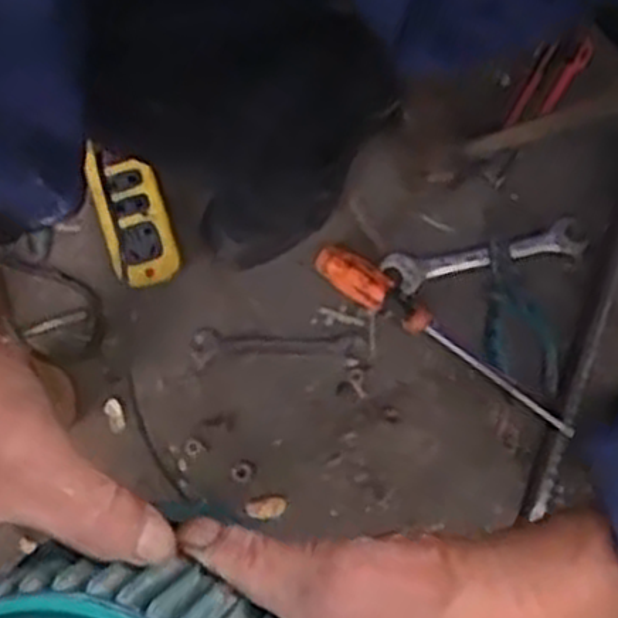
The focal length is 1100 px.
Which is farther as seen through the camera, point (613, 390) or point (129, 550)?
point (613, 390)

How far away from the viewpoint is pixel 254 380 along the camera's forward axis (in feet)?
3.12

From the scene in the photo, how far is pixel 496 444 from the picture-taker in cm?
92.9

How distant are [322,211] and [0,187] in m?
0.60

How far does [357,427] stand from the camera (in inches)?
36.90

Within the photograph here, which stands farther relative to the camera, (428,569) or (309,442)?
(309,442)

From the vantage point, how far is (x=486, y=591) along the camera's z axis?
1.244ft

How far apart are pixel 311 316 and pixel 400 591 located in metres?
0.59

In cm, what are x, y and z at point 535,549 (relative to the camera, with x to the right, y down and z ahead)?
(7.8, 8.3, 38.5)

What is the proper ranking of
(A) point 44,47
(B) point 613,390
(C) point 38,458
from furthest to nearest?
(B) point 613,390, (A) point 44,47, (C) point 38,458

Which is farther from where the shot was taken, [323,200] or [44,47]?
[323,200]

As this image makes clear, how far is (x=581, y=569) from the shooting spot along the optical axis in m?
0.38

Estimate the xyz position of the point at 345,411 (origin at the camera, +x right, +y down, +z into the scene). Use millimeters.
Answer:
(31, 87, 941)

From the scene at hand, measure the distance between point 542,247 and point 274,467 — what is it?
11.83 inches

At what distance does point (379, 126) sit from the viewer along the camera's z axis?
3.038ft

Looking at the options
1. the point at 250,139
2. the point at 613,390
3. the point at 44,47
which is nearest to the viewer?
the point at 44,47

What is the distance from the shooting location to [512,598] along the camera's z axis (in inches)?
14.91

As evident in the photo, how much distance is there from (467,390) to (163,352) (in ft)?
0.85

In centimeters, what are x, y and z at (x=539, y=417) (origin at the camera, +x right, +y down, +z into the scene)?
(19.4, 9.1, 92.8)

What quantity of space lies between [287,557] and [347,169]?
0.60 m

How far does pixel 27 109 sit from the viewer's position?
0.40 meters

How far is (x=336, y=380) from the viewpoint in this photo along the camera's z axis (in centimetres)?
94.6

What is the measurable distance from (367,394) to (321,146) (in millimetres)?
215
